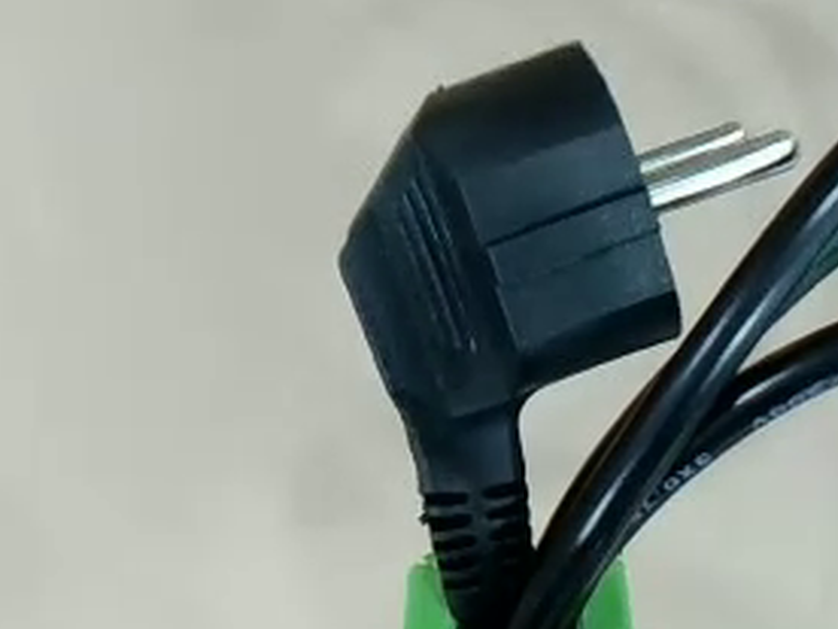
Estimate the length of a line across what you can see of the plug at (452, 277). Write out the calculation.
Physical span ≈ 3.2 cm
Edge pixels: (355, 215), (593, 367)
Span in the image = √((593 - 355)² + (367 - 215)²) = 282 px
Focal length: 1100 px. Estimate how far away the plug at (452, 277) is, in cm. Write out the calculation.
Distance = focal length × physical span / span in the image = 1100 × 3.2 / 282 = 12.5 cm
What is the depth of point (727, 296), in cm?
12.4
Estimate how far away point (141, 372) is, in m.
0.31
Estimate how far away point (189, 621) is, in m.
0.35
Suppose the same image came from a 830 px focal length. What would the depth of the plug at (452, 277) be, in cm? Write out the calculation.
Distance = focal length × physical span / span in the image = 830 × 3.2 / 282 = 9.4 cm
